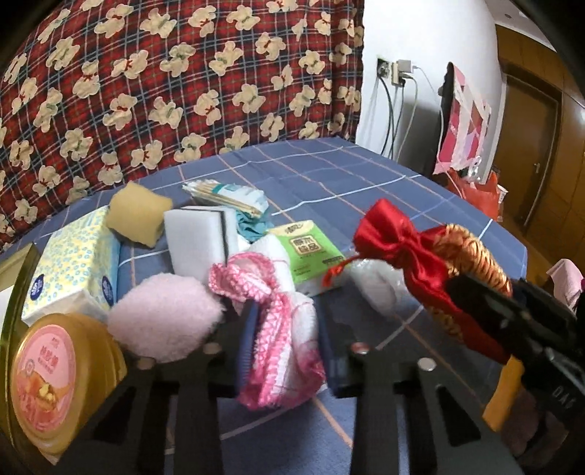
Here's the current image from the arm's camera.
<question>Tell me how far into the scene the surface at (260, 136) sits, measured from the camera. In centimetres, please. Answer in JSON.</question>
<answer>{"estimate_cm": 48.4}</answer>
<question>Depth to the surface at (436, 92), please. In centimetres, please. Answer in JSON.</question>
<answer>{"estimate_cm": 57.6}</answer>
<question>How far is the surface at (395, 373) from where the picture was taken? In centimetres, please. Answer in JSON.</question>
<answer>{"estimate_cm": 6.3}</answer>
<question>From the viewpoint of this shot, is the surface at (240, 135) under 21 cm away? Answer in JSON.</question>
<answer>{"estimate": false}</answer>
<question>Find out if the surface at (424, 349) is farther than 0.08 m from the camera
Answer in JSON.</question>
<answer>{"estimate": true}</answer>
